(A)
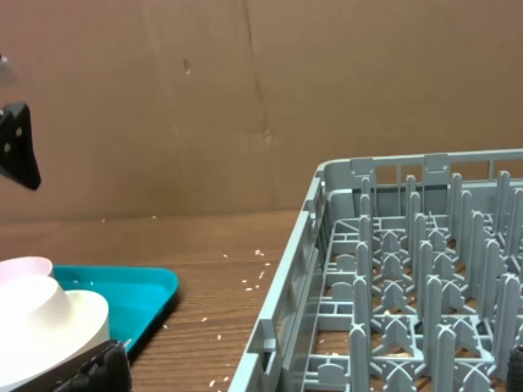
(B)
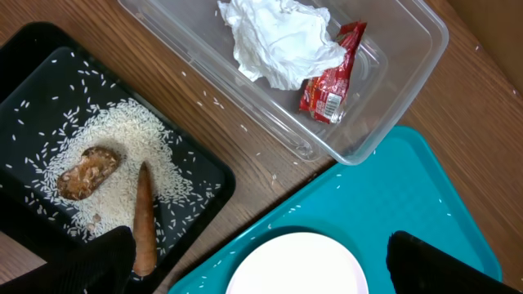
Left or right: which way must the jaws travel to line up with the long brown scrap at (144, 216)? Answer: left
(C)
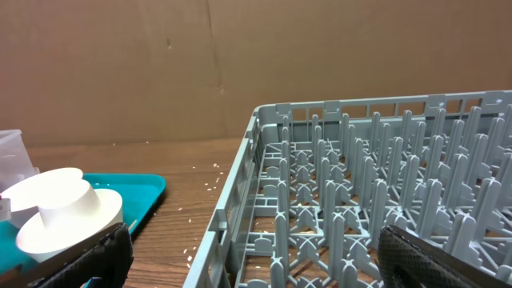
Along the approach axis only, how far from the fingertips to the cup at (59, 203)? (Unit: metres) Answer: 0.173 m
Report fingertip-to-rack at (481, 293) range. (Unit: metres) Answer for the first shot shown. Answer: 0.288 m
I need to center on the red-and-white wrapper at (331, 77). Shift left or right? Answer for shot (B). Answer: right
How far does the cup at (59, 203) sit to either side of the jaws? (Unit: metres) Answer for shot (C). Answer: 0.230 m to the left
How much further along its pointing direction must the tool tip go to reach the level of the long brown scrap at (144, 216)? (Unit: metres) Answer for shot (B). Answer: 0.159 m
